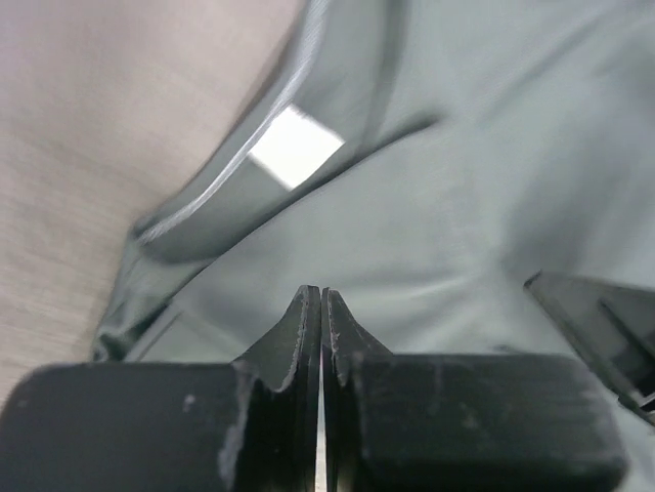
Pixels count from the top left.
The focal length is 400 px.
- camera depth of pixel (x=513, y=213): 0.26 metres.
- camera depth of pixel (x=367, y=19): 0.18 metres.
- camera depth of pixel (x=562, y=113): 0.26 metres.
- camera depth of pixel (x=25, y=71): 0.13 metres.
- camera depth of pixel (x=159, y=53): 0.15 metres.
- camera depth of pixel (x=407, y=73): 0.20 metres.
